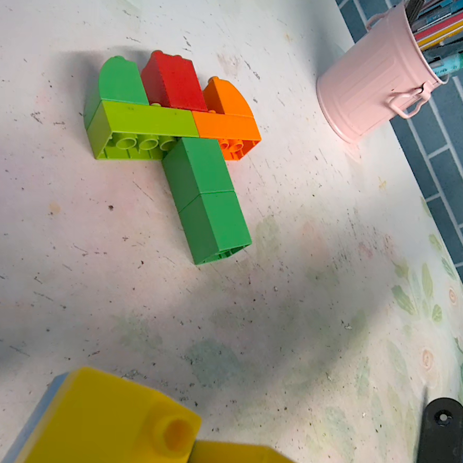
<question>Sorting the pink cup located at column 381, row 79 and the green brick located at column 213, row 222 by pixel row counted from the top, largest first, which ends up first in the list: the pink cup located at column 381, row 79 or the green brick located at column 213, row 222?
(A) the pink cup
(B) the green brick</question>
<answer>B</answer>
<question>If a cloth were dragged sideways across the view toward the left, which would be the final one it met, the green brick located at column 213, row 222 or the pink cup located at column 381, row 79?
(A) the green brick
(B) the pink cup</question>
<answer>A</answer>
<question>Would pulling the pink cup located at column 381, row 79 to the left bring it closer to the centre of the photo?
(A) yes
(B) no</question>
<answer>A</answer>
<question>Suppose one were moved onto the camera's line of sight to the other, both keeping their distances. Which of the green brick located at column 213, row 222 or the pink cup located at column 381, row 79 would be blocked?
(A) the green brick
(B) the pink cup</question>
<answer>B</answer>
